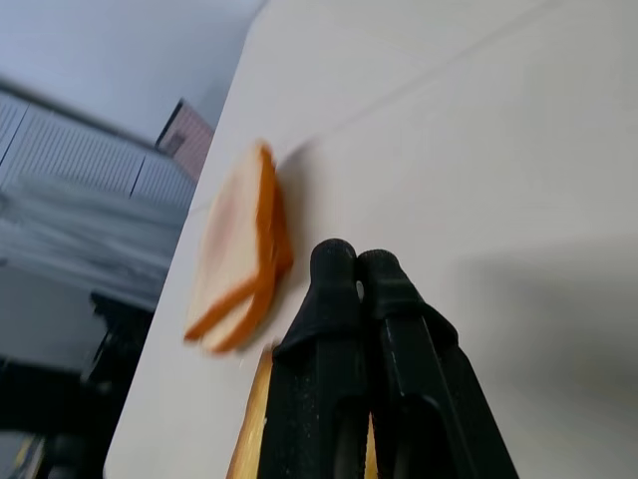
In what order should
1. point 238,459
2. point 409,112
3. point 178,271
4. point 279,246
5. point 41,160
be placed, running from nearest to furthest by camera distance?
1. point 238,459
2. point 409,112
3. point 279,246
4. point 178,271
5. point 41,160

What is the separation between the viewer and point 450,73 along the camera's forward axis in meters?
0.186

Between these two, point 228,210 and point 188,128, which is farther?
point 188,128

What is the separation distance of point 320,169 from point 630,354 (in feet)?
0.671

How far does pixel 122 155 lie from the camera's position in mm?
1274

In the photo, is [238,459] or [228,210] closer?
[238,459]

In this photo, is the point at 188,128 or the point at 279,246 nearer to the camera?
the point at 279,246

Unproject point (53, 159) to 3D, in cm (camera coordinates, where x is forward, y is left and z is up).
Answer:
(118.1, 79.6, 24.6)

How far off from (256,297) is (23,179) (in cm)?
125.1

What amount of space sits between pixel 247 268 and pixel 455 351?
174 millimetres

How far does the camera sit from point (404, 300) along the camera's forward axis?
0.226ft

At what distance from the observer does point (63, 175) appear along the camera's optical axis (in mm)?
1192

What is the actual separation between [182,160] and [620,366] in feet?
3.615

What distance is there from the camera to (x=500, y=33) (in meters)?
0.166

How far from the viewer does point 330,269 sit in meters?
0.083

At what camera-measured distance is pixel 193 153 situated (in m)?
0.995

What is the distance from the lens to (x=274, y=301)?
0.264 meters

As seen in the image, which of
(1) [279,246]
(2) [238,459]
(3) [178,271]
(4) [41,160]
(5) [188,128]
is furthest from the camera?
(4) [41,160]

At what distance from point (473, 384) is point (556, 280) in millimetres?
72

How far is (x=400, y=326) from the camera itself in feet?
0.213

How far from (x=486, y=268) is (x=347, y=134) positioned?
0.484 feet

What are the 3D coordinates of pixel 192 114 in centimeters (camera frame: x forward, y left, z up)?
(86.2, 26.8, 27.7)

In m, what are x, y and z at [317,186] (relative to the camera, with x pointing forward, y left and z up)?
(0.266, -0.002, 0.036)
